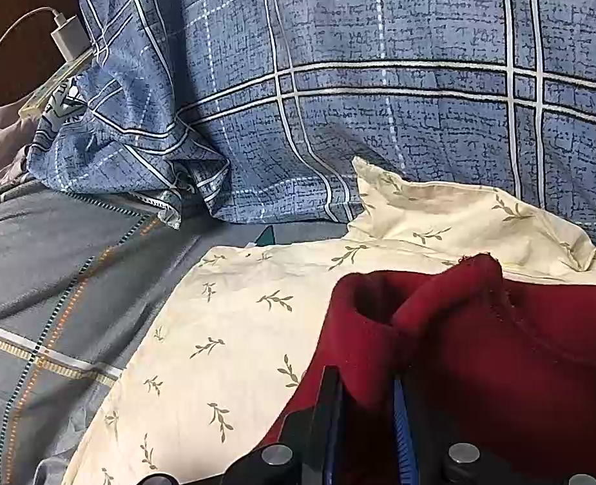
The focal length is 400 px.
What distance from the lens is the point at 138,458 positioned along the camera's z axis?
0.20 metres

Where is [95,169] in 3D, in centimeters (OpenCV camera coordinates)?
(-18.6, -6.8, 32.1)

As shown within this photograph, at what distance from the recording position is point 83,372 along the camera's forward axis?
286 millimetres

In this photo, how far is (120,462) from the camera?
209 mm

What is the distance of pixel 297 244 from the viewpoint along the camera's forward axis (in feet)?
0.89

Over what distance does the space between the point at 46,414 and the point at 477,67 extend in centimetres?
39.2

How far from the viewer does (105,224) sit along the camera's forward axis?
13.07 inches

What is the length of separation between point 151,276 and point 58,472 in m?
0.19

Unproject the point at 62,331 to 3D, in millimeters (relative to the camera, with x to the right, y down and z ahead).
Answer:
(-205, 70, 290)

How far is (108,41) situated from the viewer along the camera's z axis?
0.36 m

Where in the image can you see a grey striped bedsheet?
(2, 298)

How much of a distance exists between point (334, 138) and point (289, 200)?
89 millimetres

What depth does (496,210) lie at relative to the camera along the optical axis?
0.20 metres

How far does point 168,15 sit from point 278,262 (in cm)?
22.8

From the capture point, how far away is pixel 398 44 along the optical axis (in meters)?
0.19

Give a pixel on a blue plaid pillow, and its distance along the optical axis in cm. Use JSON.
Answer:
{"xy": [485, 59], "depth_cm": 16.3}

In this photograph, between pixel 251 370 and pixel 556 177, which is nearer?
pixel 556 177

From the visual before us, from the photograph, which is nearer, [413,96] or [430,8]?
[430,8]

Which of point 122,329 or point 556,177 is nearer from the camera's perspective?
point 556,177
